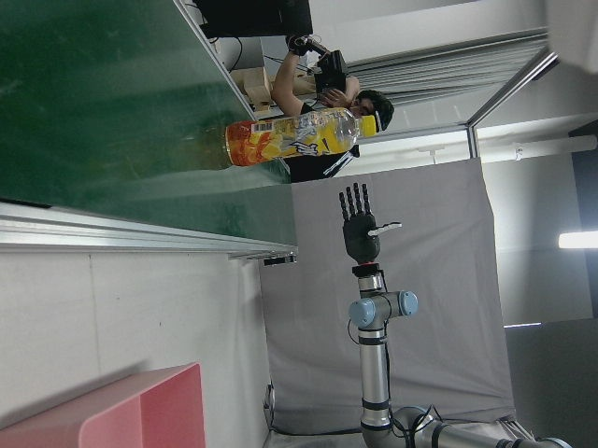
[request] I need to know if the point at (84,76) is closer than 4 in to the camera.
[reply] no
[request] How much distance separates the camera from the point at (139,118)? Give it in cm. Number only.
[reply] 34.4
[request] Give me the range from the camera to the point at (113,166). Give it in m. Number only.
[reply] 0.293
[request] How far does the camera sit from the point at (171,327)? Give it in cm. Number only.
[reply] 84.7
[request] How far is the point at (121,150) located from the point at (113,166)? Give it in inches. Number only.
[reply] 0.7
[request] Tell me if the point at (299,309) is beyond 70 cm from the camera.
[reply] yes
